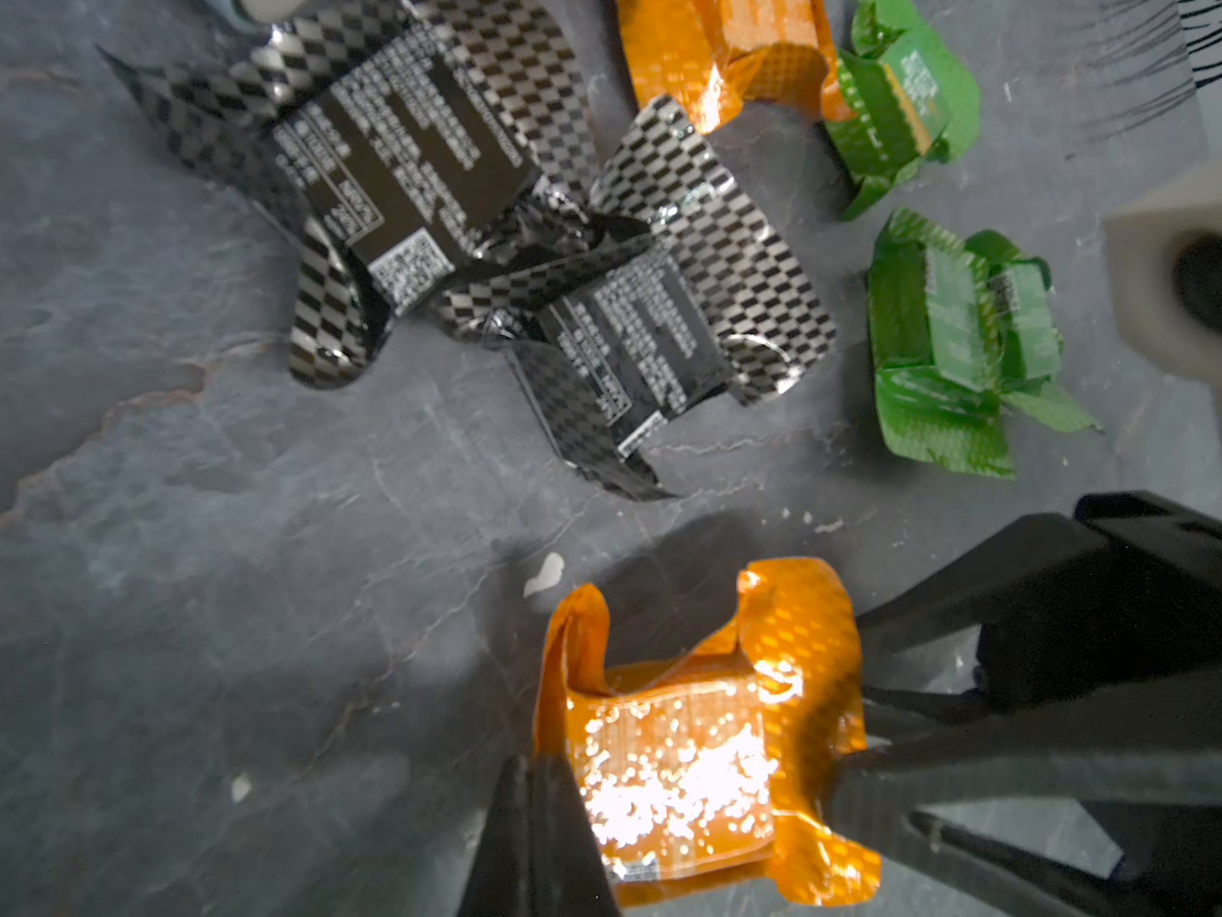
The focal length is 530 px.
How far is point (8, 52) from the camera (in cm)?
8.2
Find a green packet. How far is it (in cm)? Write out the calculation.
Location: (962, 325)
Edge pixels: (924, 218), (1005, 477)
Size in pixels = sqrt((1005 - 924)^2 + (477 - 218)^2) = 271 px
Actual size ≈ 8.6 cm
Depth = focal length * actual size / size in pixels = 530 * 8.6 / 271 = 16.8 cm
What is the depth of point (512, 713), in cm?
11.0
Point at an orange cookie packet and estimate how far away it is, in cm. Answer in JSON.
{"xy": [720, 51], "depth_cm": 13.9}
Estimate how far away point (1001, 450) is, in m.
0.18
